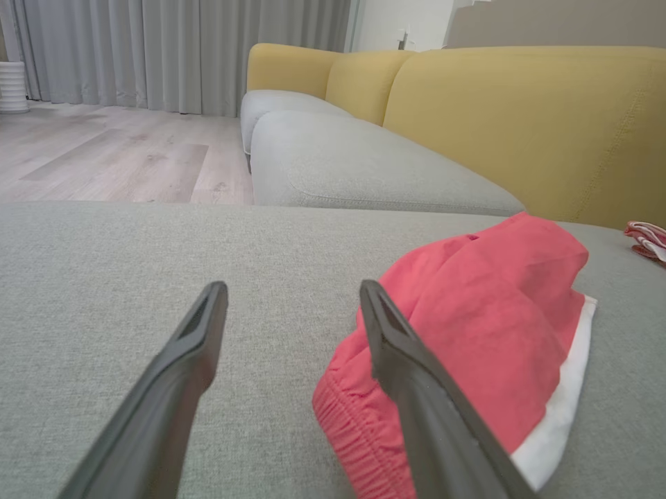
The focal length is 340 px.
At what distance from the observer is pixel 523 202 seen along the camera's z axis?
875 mm

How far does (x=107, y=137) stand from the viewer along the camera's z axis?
6.808 ft

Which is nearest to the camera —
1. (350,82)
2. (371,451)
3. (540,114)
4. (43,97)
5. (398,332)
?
(398,332)

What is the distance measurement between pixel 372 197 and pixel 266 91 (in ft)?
6.767

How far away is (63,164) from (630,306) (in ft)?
6.674

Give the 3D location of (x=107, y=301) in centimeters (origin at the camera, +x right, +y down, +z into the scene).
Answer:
(-15.8, 3.7, 21.9)

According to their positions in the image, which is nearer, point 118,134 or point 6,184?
point 6,184

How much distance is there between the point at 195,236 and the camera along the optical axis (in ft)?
1.066

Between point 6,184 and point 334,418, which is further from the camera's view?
point 6,184

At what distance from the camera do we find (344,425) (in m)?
0.135

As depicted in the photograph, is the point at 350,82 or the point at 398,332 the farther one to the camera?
the point at 350,82

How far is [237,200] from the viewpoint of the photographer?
4.759 feet

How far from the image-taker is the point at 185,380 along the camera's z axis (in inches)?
2.67

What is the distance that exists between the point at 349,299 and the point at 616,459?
0.182 metres

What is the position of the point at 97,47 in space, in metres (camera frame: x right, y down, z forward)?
(-2.165, -1.885, 2.904)

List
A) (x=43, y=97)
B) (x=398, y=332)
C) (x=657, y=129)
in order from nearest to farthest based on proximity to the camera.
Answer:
(x=398, y=332), (x=657, y=129), (x=43, y=97)

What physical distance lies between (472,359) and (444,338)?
0.018 meters

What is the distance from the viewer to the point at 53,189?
1.240 meters

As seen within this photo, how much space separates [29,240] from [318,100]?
2175 mm

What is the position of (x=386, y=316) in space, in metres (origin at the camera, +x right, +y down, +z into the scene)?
(0.014, 0.018, 0.093)

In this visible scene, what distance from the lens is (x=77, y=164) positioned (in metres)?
1.542

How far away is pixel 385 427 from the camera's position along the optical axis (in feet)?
0.431

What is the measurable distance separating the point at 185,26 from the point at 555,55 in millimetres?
3285
